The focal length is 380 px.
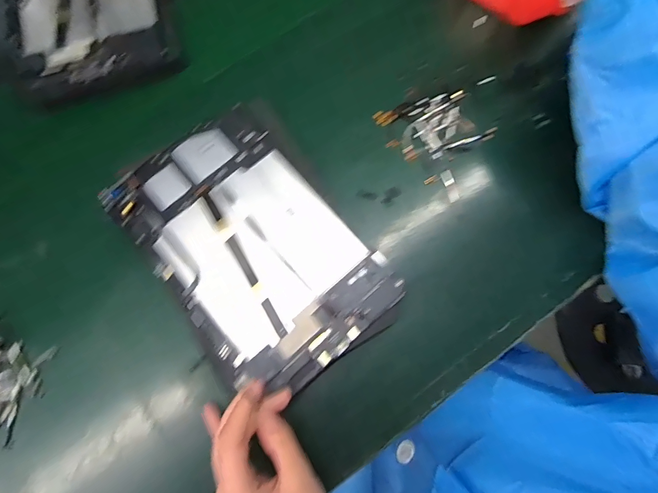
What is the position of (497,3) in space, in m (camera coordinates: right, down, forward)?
(0.178, -0.257, 0.400)

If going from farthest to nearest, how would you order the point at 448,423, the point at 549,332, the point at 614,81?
the point at 549,332 > the point at 448,423 > the point at 614,81

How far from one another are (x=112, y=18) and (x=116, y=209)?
211 mm

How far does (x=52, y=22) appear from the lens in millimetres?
393

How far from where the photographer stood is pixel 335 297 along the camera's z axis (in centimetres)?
32.0

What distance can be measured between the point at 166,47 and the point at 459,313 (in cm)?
39.5

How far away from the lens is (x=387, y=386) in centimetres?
35.3

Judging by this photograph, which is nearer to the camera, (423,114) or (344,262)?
(344,262)

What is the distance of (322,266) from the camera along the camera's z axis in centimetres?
32.9

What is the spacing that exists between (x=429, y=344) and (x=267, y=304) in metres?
0.158

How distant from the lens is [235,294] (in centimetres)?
32.1

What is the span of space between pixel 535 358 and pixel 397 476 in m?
0.225

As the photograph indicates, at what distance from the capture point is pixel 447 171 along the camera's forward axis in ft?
1.230

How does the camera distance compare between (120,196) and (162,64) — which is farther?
(162,64)

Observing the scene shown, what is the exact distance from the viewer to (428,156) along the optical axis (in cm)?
38.0

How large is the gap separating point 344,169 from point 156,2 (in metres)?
0.257

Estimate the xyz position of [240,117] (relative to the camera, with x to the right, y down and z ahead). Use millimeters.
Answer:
(-83, -121, 355)

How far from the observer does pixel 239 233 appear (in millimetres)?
332

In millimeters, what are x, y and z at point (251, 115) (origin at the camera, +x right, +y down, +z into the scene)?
(-73, -124, 358)

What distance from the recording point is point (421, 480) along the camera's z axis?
35.0cm

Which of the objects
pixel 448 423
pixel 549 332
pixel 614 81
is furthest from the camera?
pixel 549 332

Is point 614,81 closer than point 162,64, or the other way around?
point 614,81
